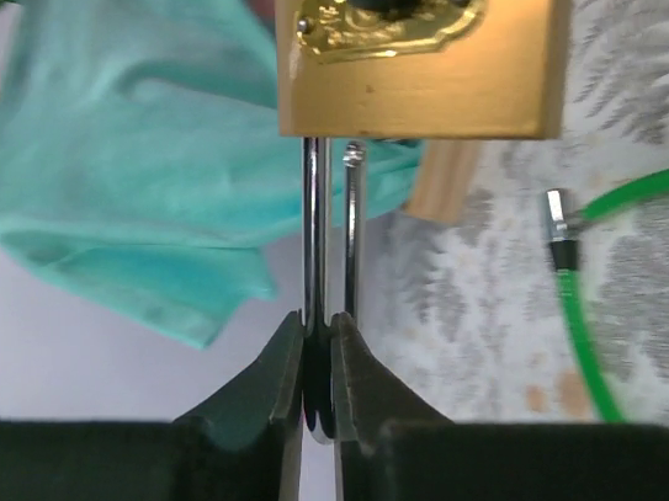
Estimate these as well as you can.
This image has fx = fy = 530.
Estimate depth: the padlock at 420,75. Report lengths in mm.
86 mm

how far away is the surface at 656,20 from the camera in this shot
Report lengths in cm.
33.6 cm

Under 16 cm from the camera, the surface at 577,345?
no

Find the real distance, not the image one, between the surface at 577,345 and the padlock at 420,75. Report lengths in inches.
12.6 in

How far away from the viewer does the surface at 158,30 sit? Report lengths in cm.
55.9 cm

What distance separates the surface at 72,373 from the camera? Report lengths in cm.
61.3 cm

